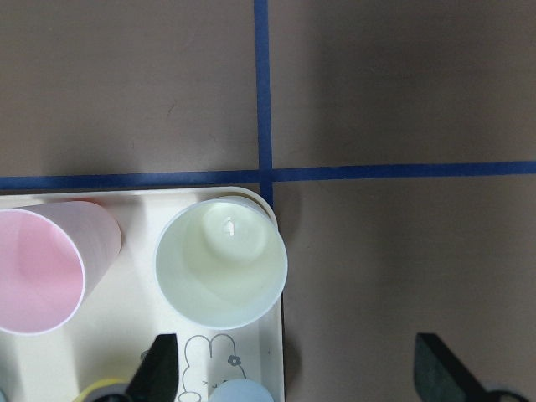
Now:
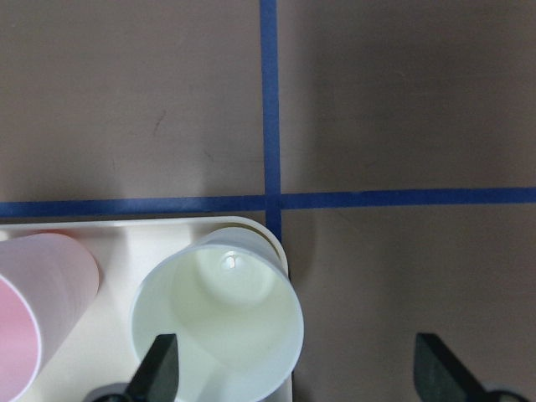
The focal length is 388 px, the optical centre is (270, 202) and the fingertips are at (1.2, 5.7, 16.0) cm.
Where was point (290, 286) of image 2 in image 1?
[279, 240]
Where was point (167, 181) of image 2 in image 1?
[177, 158]
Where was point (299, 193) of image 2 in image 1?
[287, 168]
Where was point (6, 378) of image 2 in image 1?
[51, 312]
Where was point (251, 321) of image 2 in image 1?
[247, 273]
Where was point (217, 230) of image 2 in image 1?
[219, 197]
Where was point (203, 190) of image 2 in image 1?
[207, 166]
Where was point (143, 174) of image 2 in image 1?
[158, 152]
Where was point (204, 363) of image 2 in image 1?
[209, 300]
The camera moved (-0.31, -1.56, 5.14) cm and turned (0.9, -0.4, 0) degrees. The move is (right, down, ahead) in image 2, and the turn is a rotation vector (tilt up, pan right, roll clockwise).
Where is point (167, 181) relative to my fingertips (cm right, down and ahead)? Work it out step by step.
In image 1: (177, 158)
Lens distortion: small
Without the rotation = (177, 158) rotated by (-0.9, 0.4, 0) degrees = (180, 164)
Disparity in y = 164 − 181 = -17 px
Pixels from centre = 164 − 202 = -38 px
Depth = (focal length × move down − pixels from centre × move ahead) / disparity = (388 × (-1.56) − (-38) × 5.14) / (-17) = (-605.28 − (-195.32)) / (-17) = -409.96 / (-17) = 24.1 cm
Right of the camera = (x − centre x) × depth / focal length = (167 − 270) × 24.1 / 388 = -6.4 cm
Down from the camera = (y − centre y) × depth / focal length = (181 − 202) × 24.1 / 388 = -1.3 cm
From the fingertips = (right, down, depth) − fingertips = (-6.4, -1.3, 24.1) − (1.2, 5.7, 16.0) = (-7.6, -7.0, 8.1) cm
Between the fingers? no
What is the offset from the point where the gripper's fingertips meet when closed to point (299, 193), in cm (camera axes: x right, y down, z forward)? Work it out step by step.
In image 1: (287, 168)
Lens distortion: small
Without the rotation = (287, 168) rotated by (-0.9, 0.4, 0) degrees = (290, 174)
Disparity in y = 174 − 193 = -19 px
Pixels from centre = 174 − 202 = -28 px
Depth = (focal length × move down − pixels from centre × move ahead) / disparity = (388 × (-1.56) − (-28) × 5.14) / (-19) = (-605.28 − (-143.92)) / (-19) = -461.36 / (-19) = 24.3 cm
Right of the camera = (x − centre x) × depth / focal length = (299 − 270) × 24.3 / 388 = 1.8 cm
Down from the camera = (y − centre y) × depth / focal length = (193 − 202) × 24.3 / 388 = -0.6 cm
From the fingertips = (right, down, depth) − fingertips = (1.8, -0.6, 24.3) − (1.2, 5.7, 16.0) = (0.6, -6.3, 8.3) cm
Between the fingers? no
